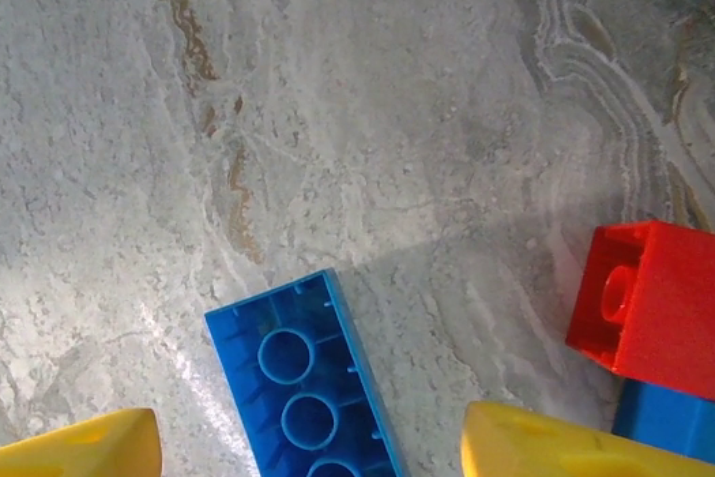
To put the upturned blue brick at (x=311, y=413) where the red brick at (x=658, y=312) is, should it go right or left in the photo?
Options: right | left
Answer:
right
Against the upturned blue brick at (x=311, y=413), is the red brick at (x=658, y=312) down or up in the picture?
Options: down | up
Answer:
up
